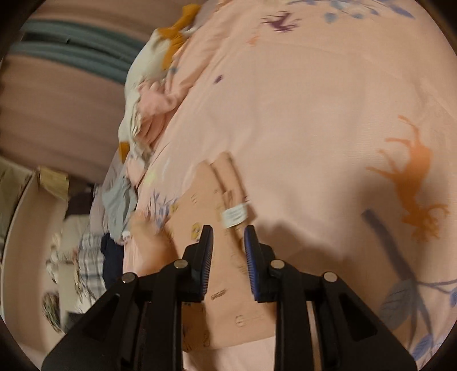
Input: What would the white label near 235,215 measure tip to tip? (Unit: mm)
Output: 26
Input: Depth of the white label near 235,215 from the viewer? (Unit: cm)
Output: 16.1
